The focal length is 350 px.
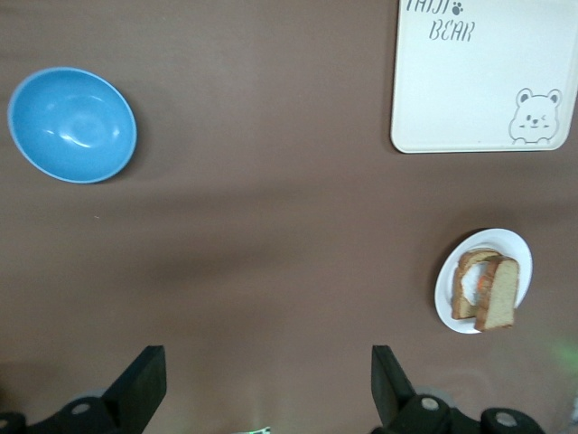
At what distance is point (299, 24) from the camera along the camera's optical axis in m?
0.499

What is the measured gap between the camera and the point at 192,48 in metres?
0.472

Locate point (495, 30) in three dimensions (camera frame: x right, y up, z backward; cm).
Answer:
(33.9, 31.8, -57.8)

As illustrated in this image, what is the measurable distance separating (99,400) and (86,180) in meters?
0.411

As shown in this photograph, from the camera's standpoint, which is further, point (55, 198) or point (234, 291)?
point (234, 291)

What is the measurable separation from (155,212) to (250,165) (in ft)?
0.514

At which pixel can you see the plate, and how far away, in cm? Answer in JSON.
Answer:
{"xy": [517, 249], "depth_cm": 68.1}

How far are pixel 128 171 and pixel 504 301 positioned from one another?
69.4 centimetres

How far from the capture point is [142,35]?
1.485 feet

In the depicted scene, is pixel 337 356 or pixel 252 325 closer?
pixel 252 325

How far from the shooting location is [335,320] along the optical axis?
25.52 inches

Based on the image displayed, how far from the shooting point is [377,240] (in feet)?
2.056

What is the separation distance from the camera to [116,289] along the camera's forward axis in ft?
1.739

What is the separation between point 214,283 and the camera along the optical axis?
0.568 meters

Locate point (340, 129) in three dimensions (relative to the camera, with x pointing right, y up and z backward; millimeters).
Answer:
(78, 145, -556)

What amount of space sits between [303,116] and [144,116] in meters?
0.229

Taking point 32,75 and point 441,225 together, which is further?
point 441,225

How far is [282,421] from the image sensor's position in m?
0.680
